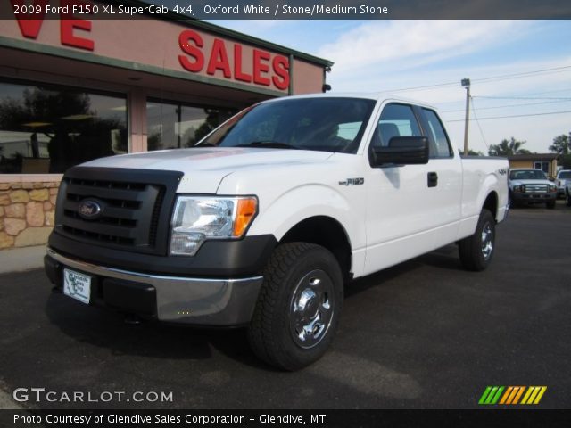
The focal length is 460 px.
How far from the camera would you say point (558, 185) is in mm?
22984

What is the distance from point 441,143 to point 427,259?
2.27 metres

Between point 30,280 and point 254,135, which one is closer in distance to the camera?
point 254,135

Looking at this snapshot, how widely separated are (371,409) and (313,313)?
70 cm

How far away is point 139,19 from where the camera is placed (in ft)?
26.8

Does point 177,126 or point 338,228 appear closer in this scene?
point 338,228

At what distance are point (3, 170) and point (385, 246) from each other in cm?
691

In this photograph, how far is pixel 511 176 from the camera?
20.5m

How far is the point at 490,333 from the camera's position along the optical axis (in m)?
3.69

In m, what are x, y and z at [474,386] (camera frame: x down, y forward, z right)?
(1.06, 2.82, 1.15)

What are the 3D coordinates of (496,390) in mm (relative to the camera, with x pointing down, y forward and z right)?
(1063, 2779, 1273)

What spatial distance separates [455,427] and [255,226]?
149cm

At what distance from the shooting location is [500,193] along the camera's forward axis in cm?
614

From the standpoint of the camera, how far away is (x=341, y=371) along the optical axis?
301 cm

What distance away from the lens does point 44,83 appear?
320 inches

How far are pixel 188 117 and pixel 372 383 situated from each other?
9044 mm

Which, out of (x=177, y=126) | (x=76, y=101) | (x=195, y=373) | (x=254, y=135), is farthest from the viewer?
(x=177, y=126)

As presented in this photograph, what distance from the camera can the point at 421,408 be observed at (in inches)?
101

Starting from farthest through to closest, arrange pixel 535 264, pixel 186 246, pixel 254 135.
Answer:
pixel 535 264 → pixel 254 135 → pixel 186 246

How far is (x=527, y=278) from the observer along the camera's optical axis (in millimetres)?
5516

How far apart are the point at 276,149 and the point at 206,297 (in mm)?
1423

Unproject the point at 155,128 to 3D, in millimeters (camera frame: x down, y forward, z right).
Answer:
(-1854, 10023, -2824)

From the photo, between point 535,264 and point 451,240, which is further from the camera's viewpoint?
point 535,264
